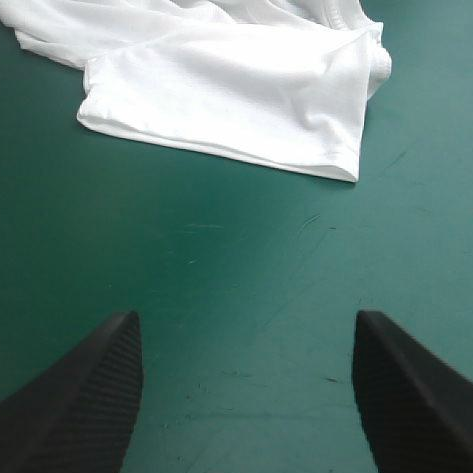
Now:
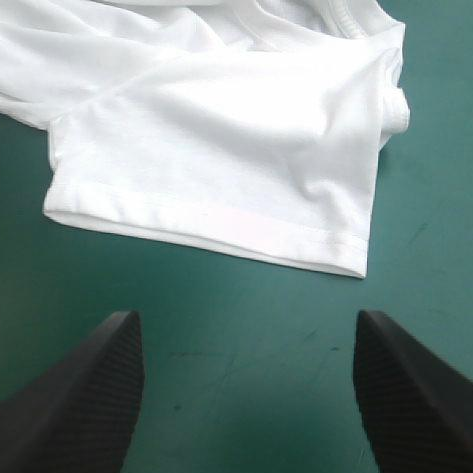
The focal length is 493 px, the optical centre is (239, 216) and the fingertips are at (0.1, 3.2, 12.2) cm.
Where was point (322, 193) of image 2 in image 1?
[320, 122]
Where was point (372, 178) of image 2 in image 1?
[362, 111]
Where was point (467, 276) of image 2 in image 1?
[442, 187]
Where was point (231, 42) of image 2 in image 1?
[244, 23]
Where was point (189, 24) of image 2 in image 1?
[210, 9]
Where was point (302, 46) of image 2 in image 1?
[301, 31]
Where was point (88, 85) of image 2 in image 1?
[122, 39]
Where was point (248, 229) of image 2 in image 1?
[257, 144]
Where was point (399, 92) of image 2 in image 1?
[383, 49]
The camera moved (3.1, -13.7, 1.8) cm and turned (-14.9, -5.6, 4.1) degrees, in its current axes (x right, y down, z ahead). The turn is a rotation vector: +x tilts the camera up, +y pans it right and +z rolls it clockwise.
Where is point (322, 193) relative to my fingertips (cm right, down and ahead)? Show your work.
Match in image 1: (320, 122)
Lens distortion: small
Without the rotation = (320, 122) rotated by (14.9, 5.6, -4.1) degrees = (368, -33)
Disparity in y = -33 - 193 = -226 px
Pixels from centre = -33 - 216 = -249 px
Depth = (focal length * move down - pixels from centre * move ahead) / disparity = (493 * (-13.7) - (-249) * 1.8) / (-226) = (-6754.1 - (-448.2)) / (-226) = -6305.9 / (-226) = 27.9 cm
Right of the camera = (x - centre x) * depth / focal length = (322 - 239) * 27.9 / 493 = 4.7 cm
Down from the camera = (y - centre y) * depth / focal length = (193 - 216) * 27.9 / 493 = -1.3 cm
Offset = (right, down, depth) - fingertips = (4.7, -1.3, 27.9) - (0.1, 3.2, 12.2) = (4.6, -4.5, 15.7) cm
Is that point where the fingertips would close? no
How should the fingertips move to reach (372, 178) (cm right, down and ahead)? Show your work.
Match in image 1: (362, 111)
Lens distortion: small
Without the rotation = (362, 111) rotated by (14.9, 5.6, -4.1) degrees = (416, -52)
Disparity in y = -52 - 178 = -230 px
Pixels from centre = -52 - 216 = -268 px
Depth = (focal length * move down - pixels from centre * move ahead) / disparity = (493 * (-13.7) - (-268) * 1.8) / (-230) = (-6754.1 - (-482.4)) / (-230) = -6271.7 / (-230) = 27.3 cm
Right of the camera = (x - centre x) * depth / focal length = (372 - 239) * 27.3 / 493 = 7.4 cm
Down from the camera = (y - centre y) * depth / focal length = (178 - 216) * 27.3 / 493 = -2.1 cm
Offset = (right, down, depth) - fingertips = (7.4, -2.1, 27.3) - (0.1, 3.2, 12.2) = (7.3, -5.3, 15.1) cm
Is that point where the fingertips would close? no
